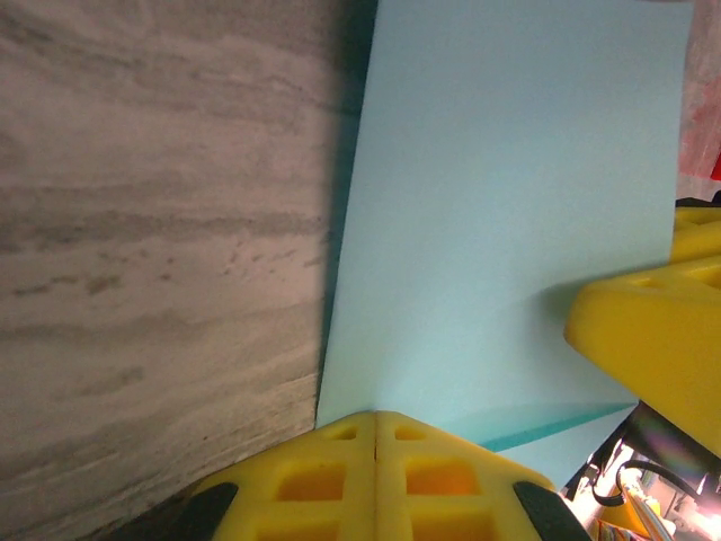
(1) Find: distance between gripper tips and the sheet at pixel (506, 203).
Solution: The sheet at pixel (506, 203) lies roughly 5.6 centimetres from the fingertips.
